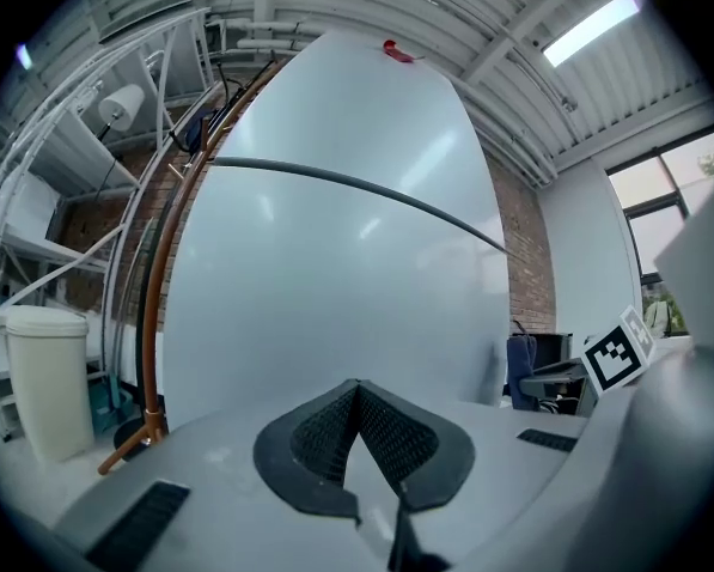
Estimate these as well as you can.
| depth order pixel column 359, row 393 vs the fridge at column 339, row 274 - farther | the fridge at column 339, row 274 |
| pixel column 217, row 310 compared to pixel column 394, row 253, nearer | pixel column 217, row 310 |
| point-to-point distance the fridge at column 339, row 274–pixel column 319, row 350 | 7.7 centimeters |
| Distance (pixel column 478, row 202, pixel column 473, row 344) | 26.8 centimeters |
